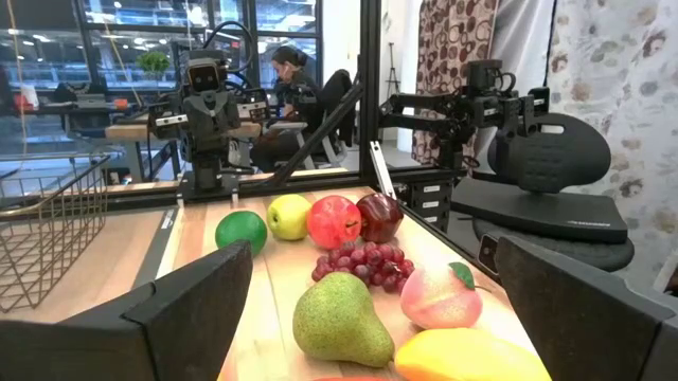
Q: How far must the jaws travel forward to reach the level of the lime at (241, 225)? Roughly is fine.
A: The forward distance from the fingertips along the gripper's axis to the lime at (241, 225) is 341 millimeters.
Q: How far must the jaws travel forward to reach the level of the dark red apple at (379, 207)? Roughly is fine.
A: The forward distance from the fingertips along the gripper's axis to the dark red apple at (379, 207) is 408 millimeters.
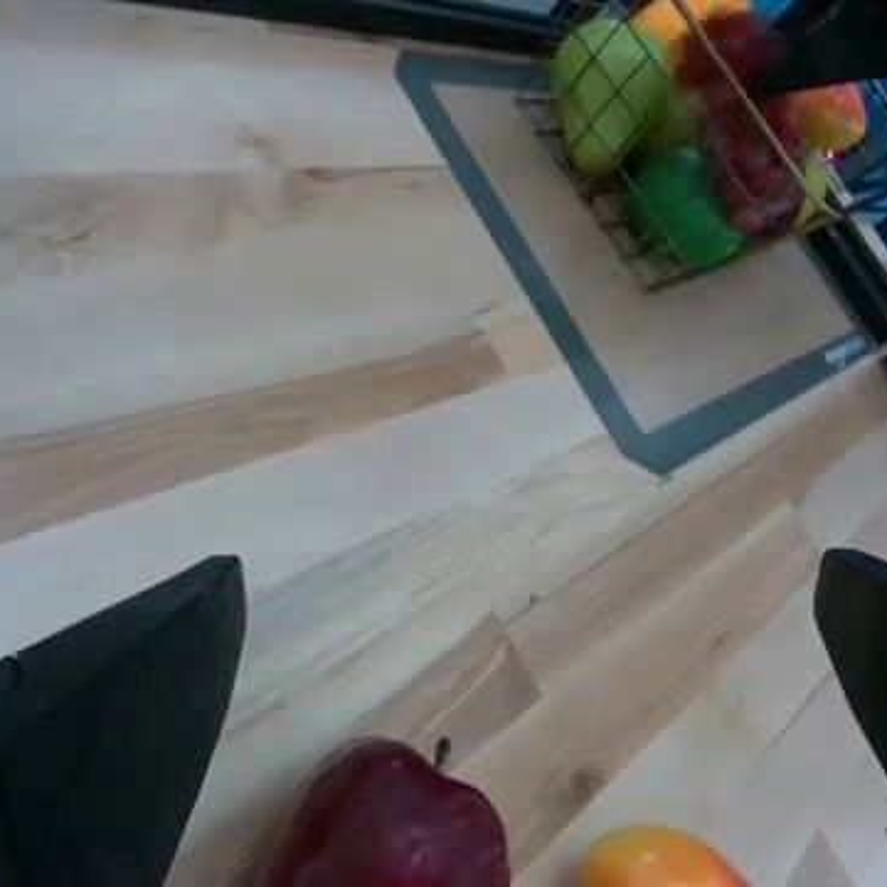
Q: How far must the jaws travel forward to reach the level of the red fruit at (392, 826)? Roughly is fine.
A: The forward distance from the fingertips along the gripper's axis to the red fruit at (392, 826) is 64 millimeters.
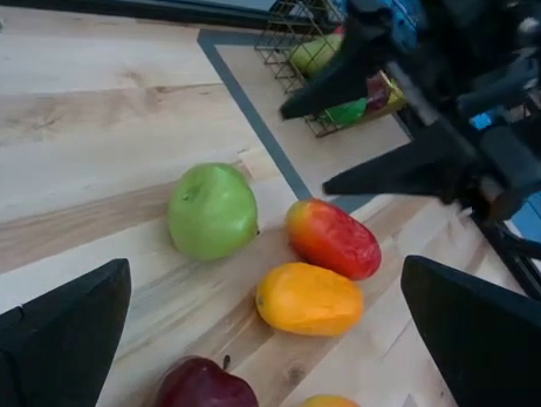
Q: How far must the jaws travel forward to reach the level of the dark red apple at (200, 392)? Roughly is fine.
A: The forward distance from the fingertips along the gripper's axis to the dark red apple at (200, 392) is 66 millimeters.
